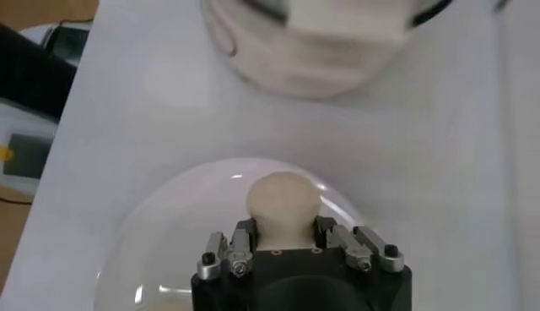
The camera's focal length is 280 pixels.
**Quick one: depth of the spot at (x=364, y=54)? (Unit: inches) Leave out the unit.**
9.9

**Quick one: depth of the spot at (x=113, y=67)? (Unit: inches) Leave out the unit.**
13.9

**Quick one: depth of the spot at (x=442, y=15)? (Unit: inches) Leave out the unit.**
17.5

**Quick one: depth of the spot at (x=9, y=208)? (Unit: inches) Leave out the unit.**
39.5

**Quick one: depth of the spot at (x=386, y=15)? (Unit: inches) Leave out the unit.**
7.4

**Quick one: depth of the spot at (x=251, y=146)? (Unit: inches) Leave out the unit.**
14.1

